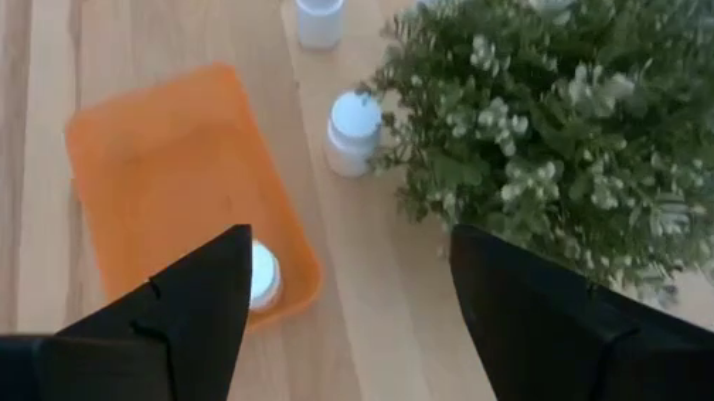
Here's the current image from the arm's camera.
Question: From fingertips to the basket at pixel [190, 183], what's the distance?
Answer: 28.0 cm

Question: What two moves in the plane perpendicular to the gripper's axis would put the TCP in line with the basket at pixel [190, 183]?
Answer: left: 10.3 cm / down: 8.9 cm

